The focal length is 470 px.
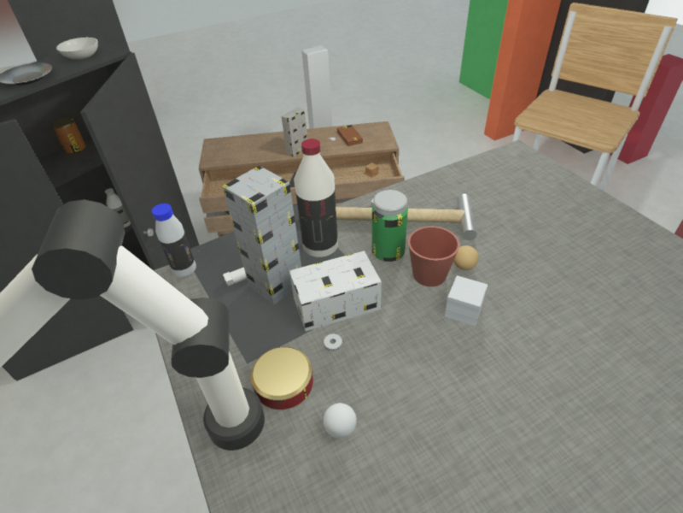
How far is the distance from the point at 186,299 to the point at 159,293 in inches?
1.51

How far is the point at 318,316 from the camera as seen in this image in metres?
0.728

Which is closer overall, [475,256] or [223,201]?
[475,256]

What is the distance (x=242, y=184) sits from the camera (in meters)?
0.673

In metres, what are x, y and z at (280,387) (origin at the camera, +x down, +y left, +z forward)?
(0.176, 0.082, 0.633)

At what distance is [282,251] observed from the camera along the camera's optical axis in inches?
28.92

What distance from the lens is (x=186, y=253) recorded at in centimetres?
81.9

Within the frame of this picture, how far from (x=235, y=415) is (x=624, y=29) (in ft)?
7.465

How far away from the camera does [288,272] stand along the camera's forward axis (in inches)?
30.35

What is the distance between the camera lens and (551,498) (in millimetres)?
551

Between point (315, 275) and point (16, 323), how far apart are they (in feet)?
1.349

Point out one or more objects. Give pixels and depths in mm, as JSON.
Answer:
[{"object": "bottle", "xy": [173, 241], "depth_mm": 787}, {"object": "box", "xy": [265, 231], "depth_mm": 683}, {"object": "jar", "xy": [389, 225], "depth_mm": 781}, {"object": "cube", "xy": [465, 300], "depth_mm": 711}]

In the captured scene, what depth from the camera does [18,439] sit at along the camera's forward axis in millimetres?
1610

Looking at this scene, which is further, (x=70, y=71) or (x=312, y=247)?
(x=70, y=71)

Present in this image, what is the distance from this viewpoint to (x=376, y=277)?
72.8 cm

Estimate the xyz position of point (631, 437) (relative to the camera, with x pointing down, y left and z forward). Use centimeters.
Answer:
(23.1, -37.0, 60.0)

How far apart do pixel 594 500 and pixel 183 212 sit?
184.9 centimetres

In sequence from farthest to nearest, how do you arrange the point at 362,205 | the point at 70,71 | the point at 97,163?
the point at 97,163
the point at 70,71
the point at 362,205
